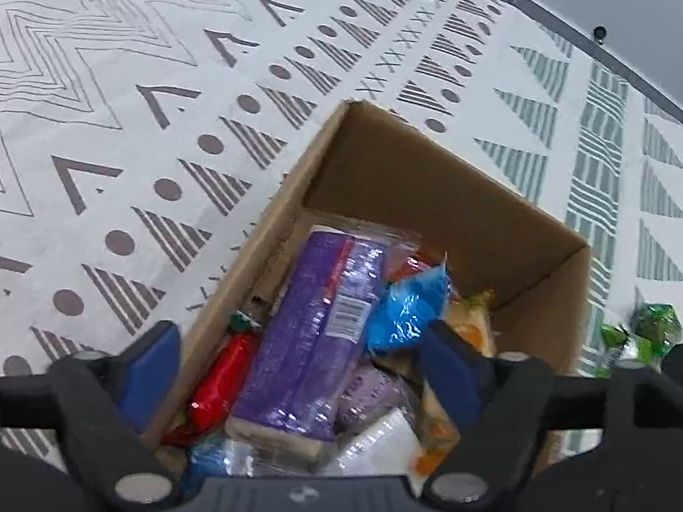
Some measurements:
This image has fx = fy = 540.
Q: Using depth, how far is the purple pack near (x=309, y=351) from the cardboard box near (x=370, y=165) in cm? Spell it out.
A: Eleven centimetres
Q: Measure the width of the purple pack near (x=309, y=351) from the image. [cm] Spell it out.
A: Four centimetres
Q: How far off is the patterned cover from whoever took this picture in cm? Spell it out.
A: Twenty-nine centimetres
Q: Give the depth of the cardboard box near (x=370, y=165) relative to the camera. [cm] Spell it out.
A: Twenty-eight centimetres
